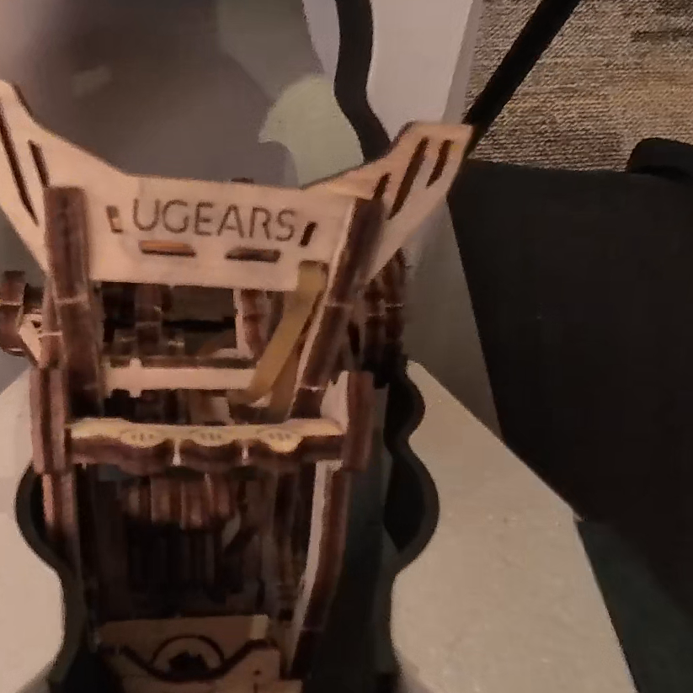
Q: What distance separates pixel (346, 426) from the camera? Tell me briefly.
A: Depth: 87 mm.
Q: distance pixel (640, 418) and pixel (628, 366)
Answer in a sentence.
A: That's roughly 15 mm.
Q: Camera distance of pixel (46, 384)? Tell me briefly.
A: 79 mm, roughly.
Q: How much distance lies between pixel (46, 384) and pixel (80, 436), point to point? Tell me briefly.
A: Somewhere around 8 mm.
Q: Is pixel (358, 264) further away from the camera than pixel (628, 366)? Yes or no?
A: no
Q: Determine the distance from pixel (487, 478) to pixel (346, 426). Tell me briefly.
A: Roughly 26 mm in a straight line.
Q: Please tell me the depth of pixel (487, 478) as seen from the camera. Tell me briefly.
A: Around 100 mm.
